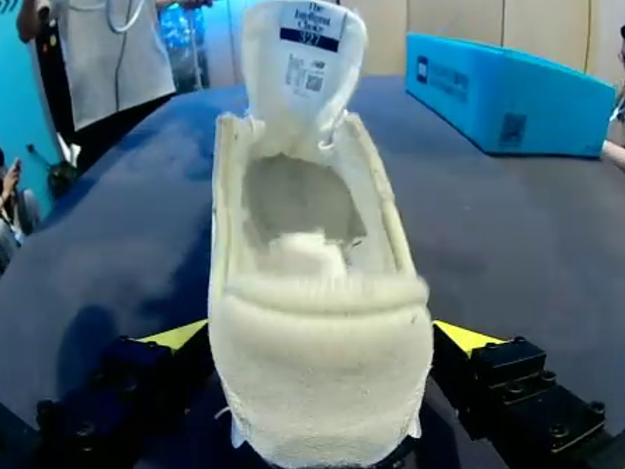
<question>Find the depth of the surface at (x=263, y=120). No need to be exact.</question>
<answer>6 inches.</answer>
<question>Is the surface at (x=347, y=339) nearer to the point the photo was taken from than the surface at (x=379, y=82)? (yes/no)</question>
<answer>Yes.</answer>
<question>The surface at (x=458, y=254) farther than the surface at (x=268, y=61) by? No need to be exact.</question>
<answer>3 inches.</answer>
<question>Distance of the surface at (x=513, y=131) from the lens? No need to be exact.</question>
<answer>12 inches.</answer>
<question>Find the depth of the surface at (x=466, y=247). No need to be exact.</question>
<answer>8 inches.</answer>
<question>Calculate the distance from the surface at (x=458, y=254) to the surface at (x=263, y=120). No need to be exact.</question>
<answer>7 inches.</answer>
